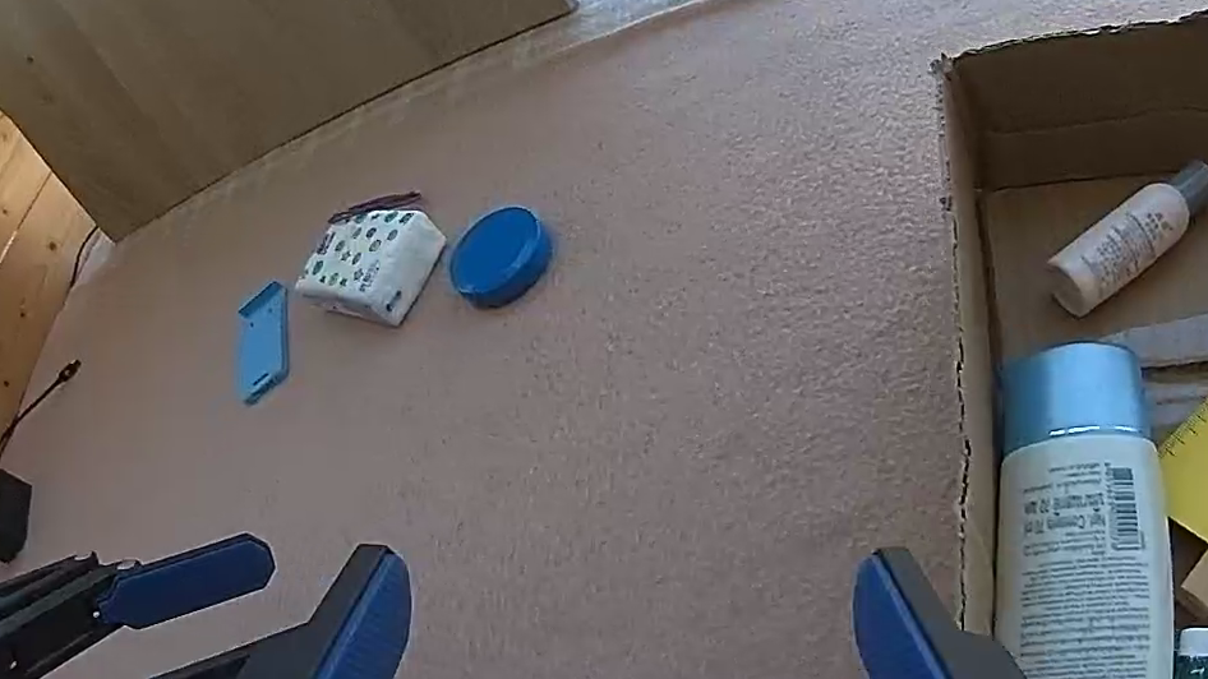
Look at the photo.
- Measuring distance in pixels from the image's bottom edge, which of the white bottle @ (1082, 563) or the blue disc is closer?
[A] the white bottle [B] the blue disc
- [A]
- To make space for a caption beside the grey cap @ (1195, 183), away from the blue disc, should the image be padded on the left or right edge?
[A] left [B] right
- [B]
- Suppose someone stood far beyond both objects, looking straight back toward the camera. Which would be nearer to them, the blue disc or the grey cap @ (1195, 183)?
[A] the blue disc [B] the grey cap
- [A]
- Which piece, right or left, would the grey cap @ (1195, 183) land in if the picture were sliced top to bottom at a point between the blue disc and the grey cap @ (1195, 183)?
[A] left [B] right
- [B]
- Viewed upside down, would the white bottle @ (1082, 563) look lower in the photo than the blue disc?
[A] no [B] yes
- [A]
